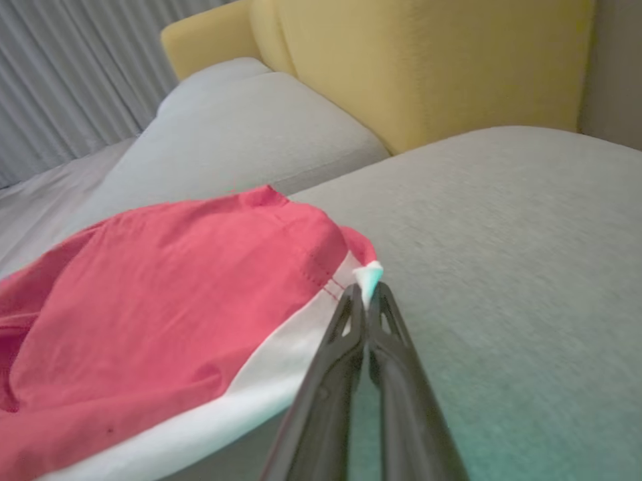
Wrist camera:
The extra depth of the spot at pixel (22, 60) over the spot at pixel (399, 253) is 268.3 cm.
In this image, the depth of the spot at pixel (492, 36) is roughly 41.8 cm.
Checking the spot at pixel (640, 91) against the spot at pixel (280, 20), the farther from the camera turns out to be the spot at pixel (280, 20).
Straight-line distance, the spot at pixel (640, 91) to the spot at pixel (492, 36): 23.5 cm.
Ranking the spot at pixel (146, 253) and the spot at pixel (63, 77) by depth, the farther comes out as the spot at pixel (63, 77).
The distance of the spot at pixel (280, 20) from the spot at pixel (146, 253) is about 145.6 cm.
